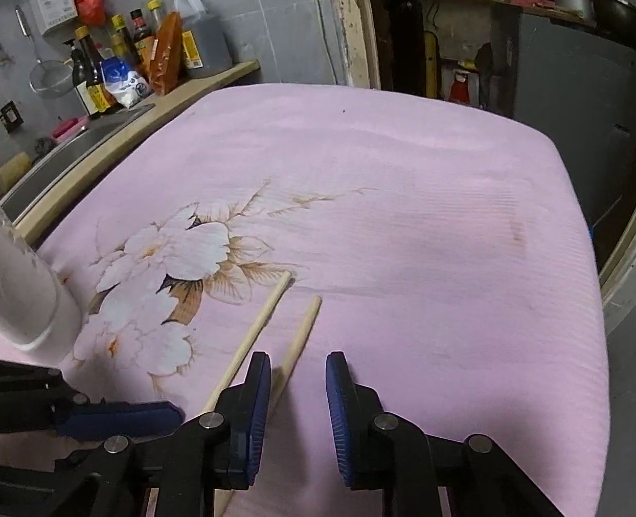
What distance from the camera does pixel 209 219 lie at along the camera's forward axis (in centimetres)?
21.1

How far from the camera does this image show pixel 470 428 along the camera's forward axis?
0.320ft

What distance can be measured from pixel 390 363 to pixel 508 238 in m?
0.10

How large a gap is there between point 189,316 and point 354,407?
0.364ft

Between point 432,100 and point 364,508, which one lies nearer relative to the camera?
point 364,508

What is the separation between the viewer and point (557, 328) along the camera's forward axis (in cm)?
11.5

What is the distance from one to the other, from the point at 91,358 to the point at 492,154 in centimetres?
32.3

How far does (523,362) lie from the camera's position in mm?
109

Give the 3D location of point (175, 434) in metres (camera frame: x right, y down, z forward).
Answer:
(-0.037, 0.046, 0.067)

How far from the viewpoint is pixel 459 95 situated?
1.24 m

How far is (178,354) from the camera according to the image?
14.4 centimetres

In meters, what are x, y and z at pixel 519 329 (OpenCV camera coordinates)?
(0.093, 0.030, 0.120)

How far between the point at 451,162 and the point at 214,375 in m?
0.21

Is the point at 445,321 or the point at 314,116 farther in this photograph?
the point at 314,116

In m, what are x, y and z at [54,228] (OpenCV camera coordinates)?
(-0.357, -0.049, 0.317)

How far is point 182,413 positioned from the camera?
0.12 meters

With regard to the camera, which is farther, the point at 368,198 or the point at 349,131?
the point at 349,131

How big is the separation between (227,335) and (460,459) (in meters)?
0.12

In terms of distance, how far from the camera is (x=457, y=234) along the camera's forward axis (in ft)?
0.55

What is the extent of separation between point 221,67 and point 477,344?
698 mm

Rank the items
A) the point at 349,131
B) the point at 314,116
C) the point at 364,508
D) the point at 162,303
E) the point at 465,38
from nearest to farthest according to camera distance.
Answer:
1. the point at 364,508
2. the point at 162,303
3. the point at 349,131
4. the point at 314,116
5. the point at 465,38

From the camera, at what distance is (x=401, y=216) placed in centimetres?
18.6

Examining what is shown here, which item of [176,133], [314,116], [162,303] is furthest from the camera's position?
[176,133]
